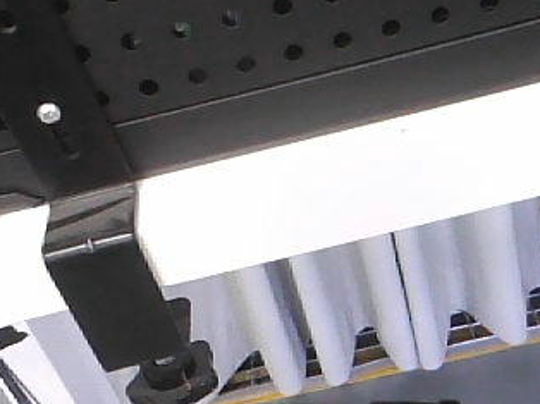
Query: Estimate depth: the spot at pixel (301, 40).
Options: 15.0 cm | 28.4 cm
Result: 28.4 cm
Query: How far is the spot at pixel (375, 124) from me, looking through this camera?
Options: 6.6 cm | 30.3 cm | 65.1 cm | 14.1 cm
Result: 30.3 cm
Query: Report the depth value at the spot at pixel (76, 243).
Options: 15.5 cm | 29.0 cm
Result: 29.0 cm
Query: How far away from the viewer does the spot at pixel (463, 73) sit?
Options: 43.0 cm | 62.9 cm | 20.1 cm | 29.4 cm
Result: 29.4 cm
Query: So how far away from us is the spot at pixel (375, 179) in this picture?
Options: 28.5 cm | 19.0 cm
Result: 28.5 cm
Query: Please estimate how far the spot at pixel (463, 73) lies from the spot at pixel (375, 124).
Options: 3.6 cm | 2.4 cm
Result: 3.6 cm
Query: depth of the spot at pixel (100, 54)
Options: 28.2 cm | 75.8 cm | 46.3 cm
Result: 28.2 cm
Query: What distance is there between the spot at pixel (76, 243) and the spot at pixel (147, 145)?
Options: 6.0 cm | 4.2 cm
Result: 4.2 cm
